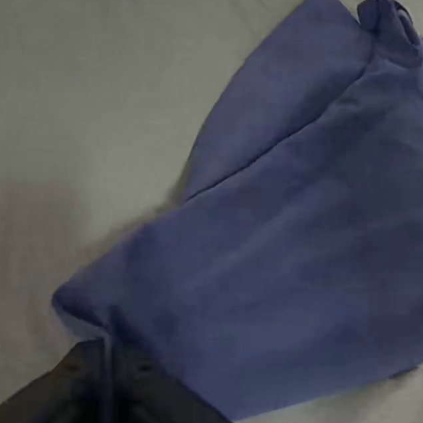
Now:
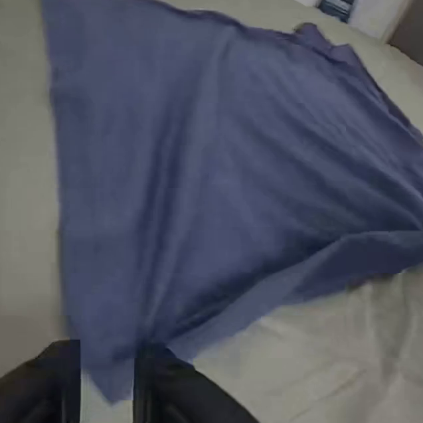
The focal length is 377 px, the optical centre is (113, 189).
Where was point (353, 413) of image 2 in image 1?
[351, 407]
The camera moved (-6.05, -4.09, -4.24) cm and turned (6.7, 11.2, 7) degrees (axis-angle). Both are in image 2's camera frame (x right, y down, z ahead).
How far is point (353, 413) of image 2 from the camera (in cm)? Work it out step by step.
In image 1: (351, 407)
Lens distortion: too large to triangulate
Estimated depth ≈ 18.9 cm
